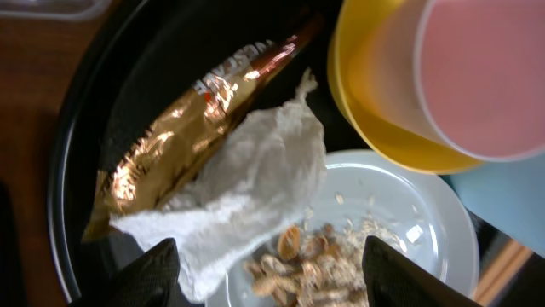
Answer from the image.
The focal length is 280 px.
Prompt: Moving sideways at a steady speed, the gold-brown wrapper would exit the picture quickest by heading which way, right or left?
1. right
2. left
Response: 2

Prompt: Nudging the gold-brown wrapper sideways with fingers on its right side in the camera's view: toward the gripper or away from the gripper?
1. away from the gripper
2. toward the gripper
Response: 1

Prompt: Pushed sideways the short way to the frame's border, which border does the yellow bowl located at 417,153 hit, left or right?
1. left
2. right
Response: 2

